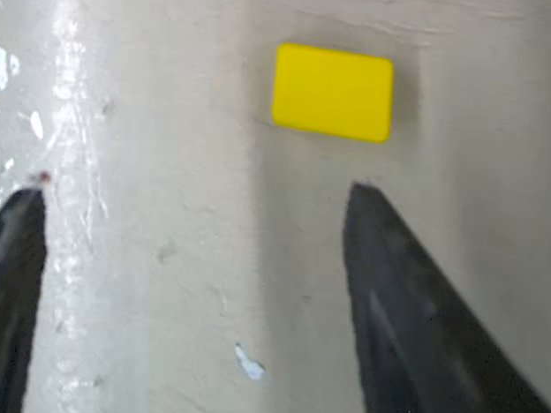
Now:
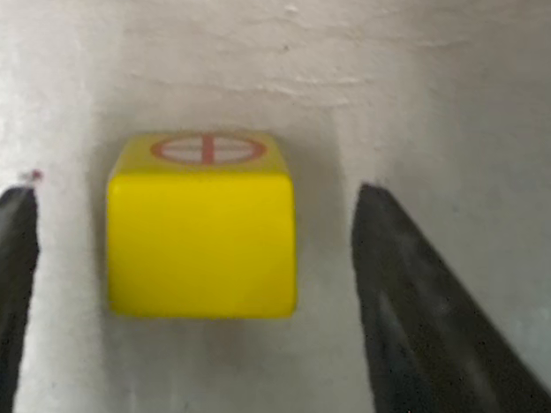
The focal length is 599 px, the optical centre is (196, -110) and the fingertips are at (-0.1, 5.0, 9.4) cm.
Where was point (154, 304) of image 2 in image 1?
[298, 122]
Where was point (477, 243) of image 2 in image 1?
[514, 155]
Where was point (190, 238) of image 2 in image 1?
[324, 86]
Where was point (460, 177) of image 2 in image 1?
[506, 110]
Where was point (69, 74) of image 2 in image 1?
out of view
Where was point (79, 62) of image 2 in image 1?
out of view
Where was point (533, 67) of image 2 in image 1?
out of view
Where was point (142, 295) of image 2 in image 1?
[290, 116]
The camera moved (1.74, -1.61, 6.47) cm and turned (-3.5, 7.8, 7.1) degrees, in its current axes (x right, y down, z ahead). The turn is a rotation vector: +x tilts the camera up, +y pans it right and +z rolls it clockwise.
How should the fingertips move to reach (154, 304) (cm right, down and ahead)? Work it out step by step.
Match in image 1: (298, 122)
Lens distortion: small
Without the rotation = (298, 122) rotated by (3.5, -7.8, -7.1) degrees = (239, 69)
Parallax in y = 69 - 304 = -235 px
Pixels from centre = 69 - (-110) = 179 px
Depth = (focal length × move down - pixels from centre × move ahead) / parallax = (599 × (-1.61) - 179 × 6.47) / (-235) = (-964.39 - 1158.13) / (-235) = -2122.52 / (-235) = 9.0 cm
Right of the camera ≈ -0.6 cm
Down from the camera ≈ 5.9 cm
Offset = (right, down, depth) - fingertips = (-0.6, 5.9, 9.0) - (-0.1, 5.0, 9.4) = (-0.5, 0.9, -0.4) cm
Between the fingers? yes
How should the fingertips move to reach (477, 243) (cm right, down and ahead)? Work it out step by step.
Match in image 1: (514, 155)
Lens distortion: small
Without the rotation = (514, 155) rotated by (3.5, -7.8, -7.1) degrees = (435, 65)
Parallax in y = 65 - 243 = -178 px
Pixels from centre = 65 - (-110) = 175 px
Depth = (focal length × move down - pixels from centre × move ahead) / parallax = (599 × (-1.61) - 175 × 6.47) / (-178) = (-964.39 - 1132.25) / (-178) = -2096.64 / (-178) = 11.8 cm
Right of the camera ≈ 5.5 cm
Down from the camera ≈ 6.6 cm
Offset = (right, down, depth) - fingertips = (5.5, 6.6, 11.8) - (-0.1, 5.0, 9.4) = (5.6, 1.6, 2.4) cm
Between the fingers? no
